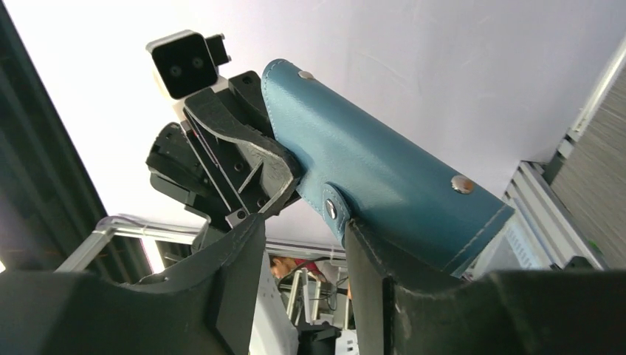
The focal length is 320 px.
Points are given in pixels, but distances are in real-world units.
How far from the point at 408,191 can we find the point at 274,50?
1.607 ft

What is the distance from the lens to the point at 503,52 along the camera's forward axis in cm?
48.4

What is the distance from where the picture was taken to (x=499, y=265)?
62.3cm

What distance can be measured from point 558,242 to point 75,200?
103.39 inches

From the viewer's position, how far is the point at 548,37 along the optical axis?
0.465 metres

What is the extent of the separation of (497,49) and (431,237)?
0.508m

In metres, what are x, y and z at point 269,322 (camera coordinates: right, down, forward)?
(-0.047, 0.169, 0.383)

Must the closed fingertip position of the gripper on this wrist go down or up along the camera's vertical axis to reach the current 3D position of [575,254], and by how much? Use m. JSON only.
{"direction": "down", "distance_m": 0.082}

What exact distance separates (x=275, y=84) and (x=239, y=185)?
10.0cm

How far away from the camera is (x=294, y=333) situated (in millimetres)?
446

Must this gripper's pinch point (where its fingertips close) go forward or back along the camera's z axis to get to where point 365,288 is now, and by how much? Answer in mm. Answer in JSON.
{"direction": "back", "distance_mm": 52}

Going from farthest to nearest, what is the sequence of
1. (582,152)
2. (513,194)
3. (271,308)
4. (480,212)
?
(513,194)
(582,152)
(271,308)
(480,212)

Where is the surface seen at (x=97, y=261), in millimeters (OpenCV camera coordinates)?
(-1604, 603, 2393)

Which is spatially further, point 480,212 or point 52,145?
point 52,145

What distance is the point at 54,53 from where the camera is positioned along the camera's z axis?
1.898 feet

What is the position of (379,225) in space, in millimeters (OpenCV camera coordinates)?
(26, 16, 120)

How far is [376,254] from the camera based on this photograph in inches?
3.69

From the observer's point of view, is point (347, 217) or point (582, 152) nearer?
point (347, 217)

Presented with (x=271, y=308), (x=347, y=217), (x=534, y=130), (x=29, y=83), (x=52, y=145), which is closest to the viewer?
(x=347, y=217)

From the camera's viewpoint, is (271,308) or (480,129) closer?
(271,308)

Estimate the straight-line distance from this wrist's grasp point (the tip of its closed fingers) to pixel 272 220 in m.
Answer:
0.622

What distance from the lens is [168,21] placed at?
52.0cm

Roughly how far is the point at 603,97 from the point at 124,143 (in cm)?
83.5

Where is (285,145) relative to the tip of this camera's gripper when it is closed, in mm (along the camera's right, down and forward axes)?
(-8, -35, 5)

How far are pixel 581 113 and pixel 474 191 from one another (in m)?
0.547

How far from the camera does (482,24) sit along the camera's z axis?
466mm

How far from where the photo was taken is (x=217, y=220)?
32.0 cm
